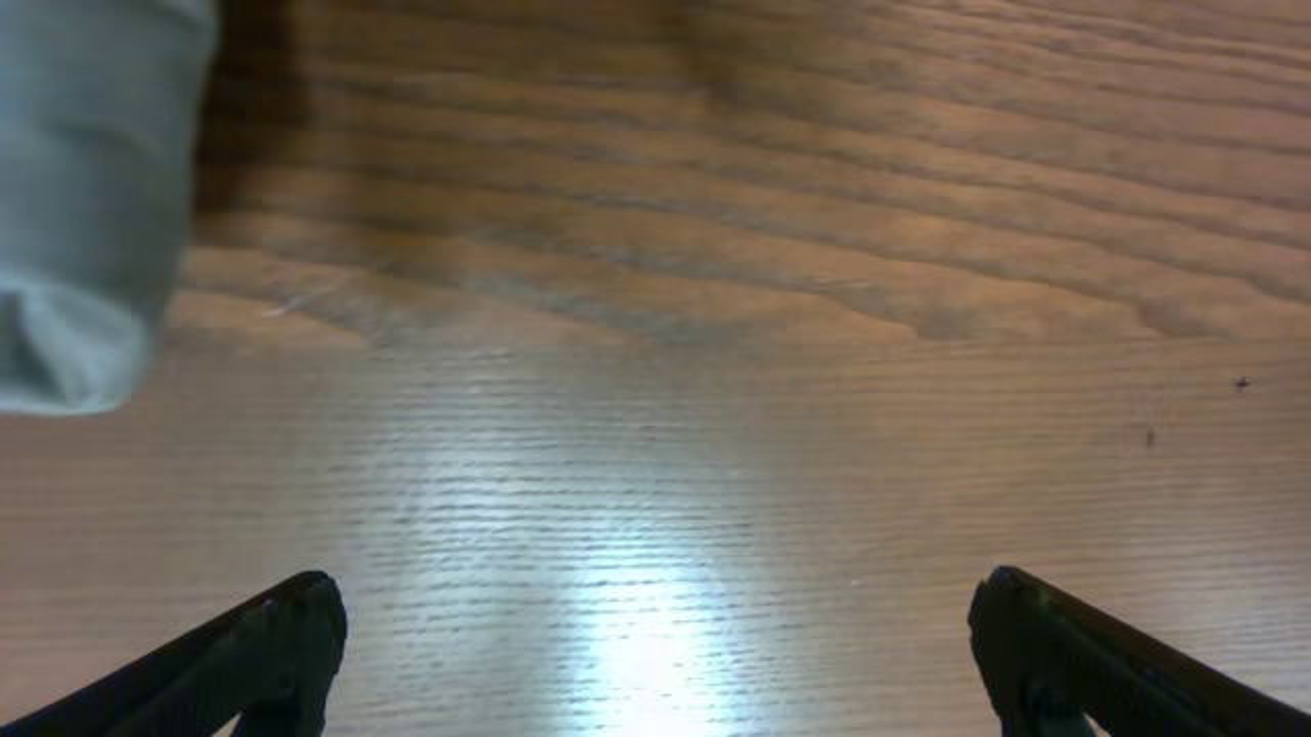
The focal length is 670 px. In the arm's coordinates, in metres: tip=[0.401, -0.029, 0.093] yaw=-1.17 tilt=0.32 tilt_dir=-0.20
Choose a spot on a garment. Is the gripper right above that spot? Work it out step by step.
Garment: at (103, 58)
Where the gripper would land: (591, 418)
Gap right in the picture ~ -0.081 m
Gap up in the picture ~ 0.078 m
Picture right, in the arm's axes = (cos(yaw), sin(yaw)) = (cos(-1.17), sin(-1.17)) = (0.390, -0.921)
Picture up, in the arm's axes = (-sin(yaw), cos(yaw)) = (0.921, 0.390)
Move = gap right * picture right + gap up * picture up = -0.081 * (0.390, -0.921) + 0.078 * (0.921, 0.390) = (0.040, 0.105) m
Target = tip + move = (0.401, -0.029) + (0.040, 0.105) = (0.441, 0.076) m
Distance to move = sqrt(0.040**2 + 0.105**2) = 0.112 m
Lined up (within 0.02 m)? 0.112 >= 0.02, so no
